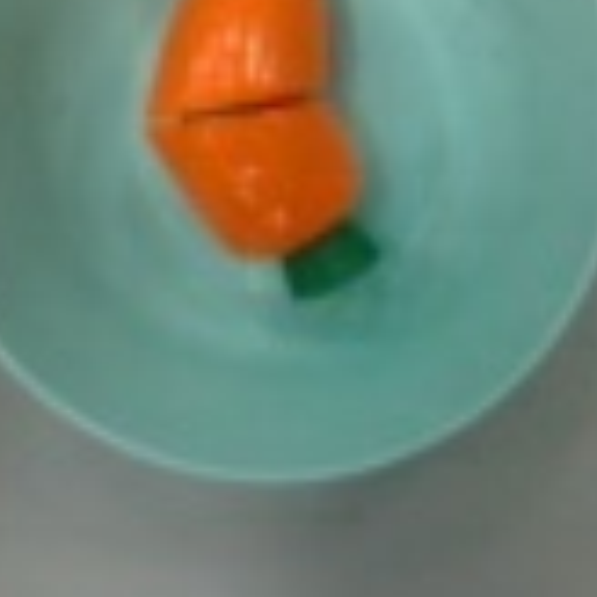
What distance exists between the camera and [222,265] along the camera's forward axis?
9.87 inches

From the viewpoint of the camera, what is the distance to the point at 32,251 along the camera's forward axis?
0.229 meters

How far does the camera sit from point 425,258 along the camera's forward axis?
0.245m

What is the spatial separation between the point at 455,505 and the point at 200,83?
0.115 meters

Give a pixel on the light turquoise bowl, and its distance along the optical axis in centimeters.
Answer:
[214, 331], 24.8 centimeters

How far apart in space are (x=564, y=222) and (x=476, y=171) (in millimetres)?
32

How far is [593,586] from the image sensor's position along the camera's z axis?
0.260m

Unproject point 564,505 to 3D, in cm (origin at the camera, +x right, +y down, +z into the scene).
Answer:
(6.3, 4.9, 25.7)

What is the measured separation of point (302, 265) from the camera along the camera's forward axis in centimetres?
23.1

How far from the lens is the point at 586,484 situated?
255mm

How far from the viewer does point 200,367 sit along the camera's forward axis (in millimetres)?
240

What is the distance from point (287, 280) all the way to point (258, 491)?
0.059 meters

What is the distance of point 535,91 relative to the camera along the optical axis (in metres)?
0.223

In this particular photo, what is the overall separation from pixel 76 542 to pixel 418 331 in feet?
0.330

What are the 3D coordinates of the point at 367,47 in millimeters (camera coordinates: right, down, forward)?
(15, -54, 240)
